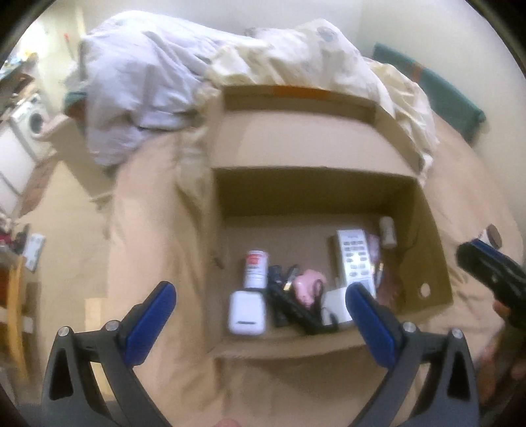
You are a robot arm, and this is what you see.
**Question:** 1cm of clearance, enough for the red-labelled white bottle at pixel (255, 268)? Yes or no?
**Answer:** No.

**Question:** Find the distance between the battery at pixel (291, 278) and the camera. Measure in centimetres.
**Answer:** 25.5

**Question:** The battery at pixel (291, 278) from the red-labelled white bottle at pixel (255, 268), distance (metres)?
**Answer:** 0.049

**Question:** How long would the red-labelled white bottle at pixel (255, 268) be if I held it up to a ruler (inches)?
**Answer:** 1.9

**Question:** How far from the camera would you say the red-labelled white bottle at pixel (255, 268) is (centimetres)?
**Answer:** 24.7

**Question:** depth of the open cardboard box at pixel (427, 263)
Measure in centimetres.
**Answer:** 20.7

